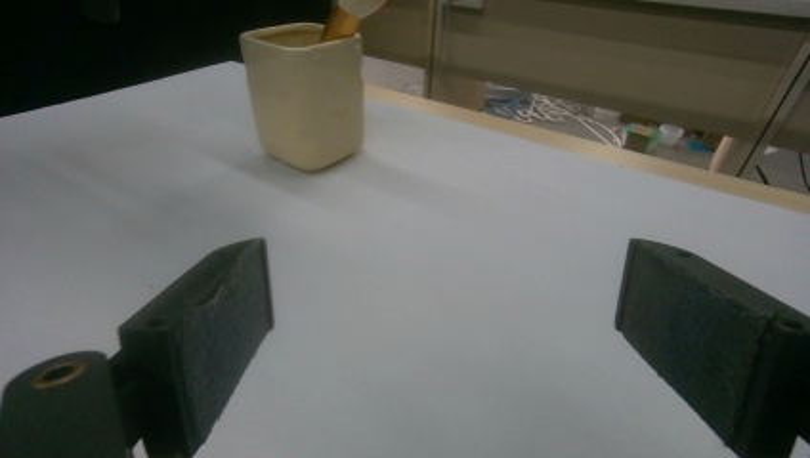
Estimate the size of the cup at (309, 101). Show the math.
True size: about 13.4 cm
Edges: (297, 24), (321, 167)
Size in pixels = sqrt((321 - 297)^2 + (167 - 24)^2) = 145 px
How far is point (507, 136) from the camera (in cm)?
46.1
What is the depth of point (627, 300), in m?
0.100
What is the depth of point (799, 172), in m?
1.579
